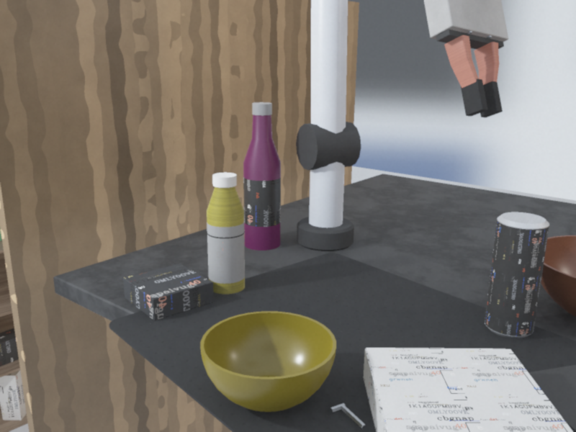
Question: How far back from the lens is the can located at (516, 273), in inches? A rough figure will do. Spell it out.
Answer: Twenty-four inches

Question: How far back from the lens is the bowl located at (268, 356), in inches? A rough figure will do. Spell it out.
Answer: Twenty-two inches

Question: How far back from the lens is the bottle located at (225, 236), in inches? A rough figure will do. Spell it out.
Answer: Twenty-eight inches

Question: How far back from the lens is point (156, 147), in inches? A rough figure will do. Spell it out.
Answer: Forty inches

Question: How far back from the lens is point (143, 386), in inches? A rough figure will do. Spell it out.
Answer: Forty-three inches

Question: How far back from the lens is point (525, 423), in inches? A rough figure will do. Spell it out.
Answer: Seventeen inches

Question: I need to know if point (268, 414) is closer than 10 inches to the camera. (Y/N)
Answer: N

